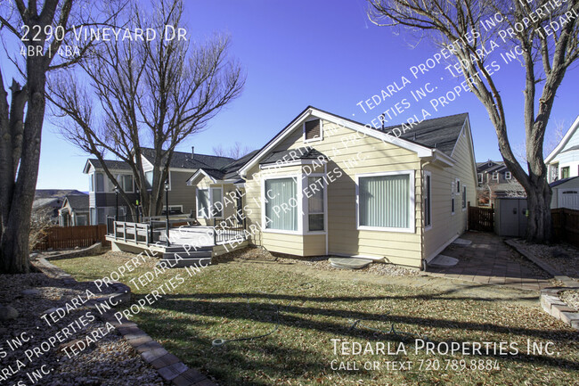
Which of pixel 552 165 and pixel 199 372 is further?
pixel 552 165

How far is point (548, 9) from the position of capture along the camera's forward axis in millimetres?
8719

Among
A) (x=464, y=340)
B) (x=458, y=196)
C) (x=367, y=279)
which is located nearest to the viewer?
(x=464, y=340)

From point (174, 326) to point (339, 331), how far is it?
2.51m

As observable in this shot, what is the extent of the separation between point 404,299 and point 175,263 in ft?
22.5

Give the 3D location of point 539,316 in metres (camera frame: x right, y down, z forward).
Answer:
(3.87, 1.92, 4.20)

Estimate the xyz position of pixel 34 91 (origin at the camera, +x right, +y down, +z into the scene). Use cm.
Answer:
(-611, -243, 648)

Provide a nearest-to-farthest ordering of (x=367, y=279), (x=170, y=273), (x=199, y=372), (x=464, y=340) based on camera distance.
(x=199, y=372) → (x=464, y=340) → (x=367, y=279) → (x=170, y=273)

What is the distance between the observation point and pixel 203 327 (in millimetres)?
4117

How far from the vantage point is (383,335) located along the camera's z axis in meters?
3.72

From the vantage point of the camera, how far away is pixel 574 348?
3297 mm

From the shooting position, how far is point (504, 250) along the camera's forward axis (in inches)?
363

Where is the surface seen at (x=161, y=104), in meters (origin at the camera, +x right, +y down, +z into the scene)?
(-6.62, -4.57, 14.03)

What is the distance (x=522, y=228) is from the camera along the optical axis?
1204 centimetres

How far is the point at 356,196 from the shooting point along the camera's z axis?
317 inches

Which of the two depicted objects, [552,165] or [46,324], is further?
[552,165]

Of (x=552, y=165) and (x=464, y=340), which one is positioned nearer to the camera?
(x=464, y=340)

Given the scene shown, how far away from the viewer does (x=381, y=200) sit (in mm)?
7652

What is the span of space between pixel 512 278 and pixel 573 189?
11.0 metres

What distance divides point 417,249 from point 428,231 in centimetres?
100

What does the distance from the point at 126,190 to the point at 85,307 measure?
66.0ft

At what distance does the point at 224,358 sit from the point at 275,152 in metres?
7.47

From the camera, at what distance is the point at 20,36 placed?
6.69 metres
